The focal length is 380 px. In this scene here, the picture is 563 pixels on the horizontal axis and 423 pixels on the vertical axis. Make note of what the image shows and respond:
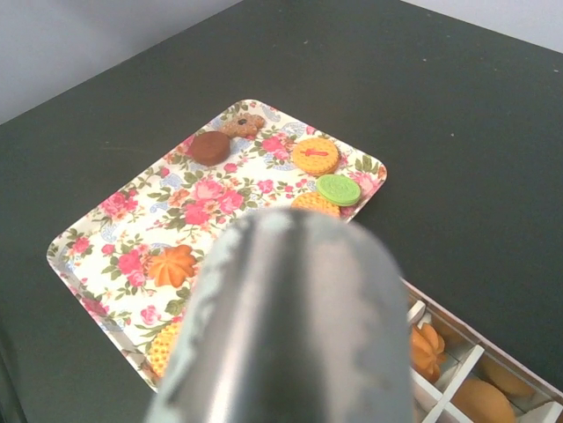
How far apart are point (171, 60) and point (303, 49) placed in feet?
0.661

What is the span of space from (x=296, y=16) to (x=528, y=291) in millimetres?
526

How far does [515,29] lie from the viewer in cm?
55.7

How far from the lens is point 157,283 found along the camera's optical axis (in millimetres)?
343

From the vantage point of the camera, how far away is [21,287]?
353 millimetres

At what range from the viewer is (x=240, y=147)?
443 millimetres

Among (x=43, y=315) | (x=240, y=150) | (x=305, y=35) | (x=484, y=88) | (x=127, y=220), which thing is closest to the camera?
(x=43, y=315)

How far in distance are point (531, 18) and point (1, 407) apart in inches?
29.44

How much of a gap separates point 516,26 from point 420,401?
0.553 meters

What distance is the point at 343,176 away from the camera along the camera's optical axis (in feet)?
1.282

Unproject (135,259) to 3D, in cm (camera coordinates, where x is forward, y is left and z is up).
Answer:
(36.0, 14.2, -4.6)

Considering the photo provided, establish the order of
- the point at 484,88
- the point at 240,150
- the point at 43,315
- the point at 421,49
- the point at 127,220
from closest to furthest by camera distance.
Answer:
1. the point at 43,315
2. the point at 127,220
3. the point at 240,150
4. the point at 484,88
5. the point at 421,49

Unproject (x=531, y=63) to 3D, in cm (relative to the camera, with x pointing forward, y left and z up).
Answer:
(50.5, -32.2, 19.1)

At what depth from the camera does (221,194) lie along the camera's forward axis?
402 millimetres

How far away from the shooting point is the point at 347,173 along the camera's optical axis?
40.7cm

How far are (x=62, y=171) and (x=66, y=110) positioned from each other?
5.02 inches

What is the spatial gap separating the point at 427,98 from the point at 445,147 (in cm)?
8.8

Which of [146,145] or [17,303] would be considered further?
[146,145]

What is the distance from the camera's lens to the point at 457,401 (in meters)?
0.241

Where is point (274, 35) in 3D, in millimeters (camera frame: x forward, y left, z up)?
(597, 12, 276)

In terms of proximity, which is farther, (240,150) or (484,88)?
(484,88)

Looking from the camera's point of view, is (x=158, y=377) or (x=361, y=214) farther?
(x=361, y=214)

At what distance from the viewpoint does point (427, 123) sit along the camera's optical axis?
44.9cm
